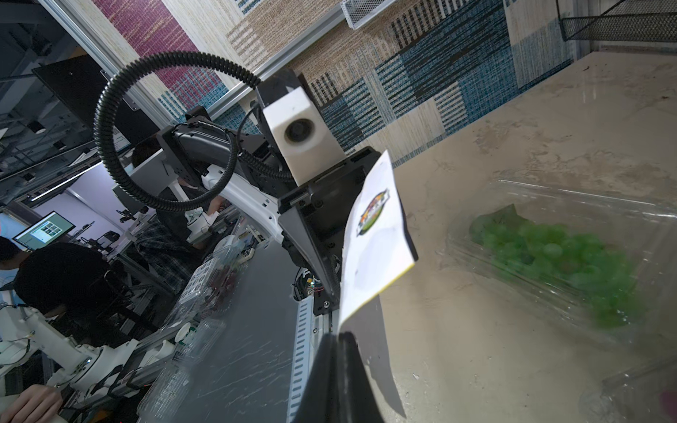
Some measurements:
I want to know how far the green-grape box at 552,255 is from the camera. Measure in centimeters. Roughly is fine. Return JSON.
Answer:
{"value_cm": 30}
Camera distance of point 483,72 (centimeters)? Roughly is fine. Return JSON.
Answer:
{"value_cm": 66}
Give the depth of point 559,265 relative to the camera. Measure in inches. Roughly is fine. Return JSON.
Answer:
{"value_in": 11}
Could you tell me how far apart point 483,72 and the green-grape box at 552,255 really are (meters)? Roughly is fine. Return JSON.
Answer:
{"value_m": 0.56}
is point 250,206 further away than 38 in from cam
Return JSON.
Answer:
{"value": false}
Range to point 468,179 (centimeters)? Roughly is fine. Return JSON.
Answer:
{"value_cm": 53}
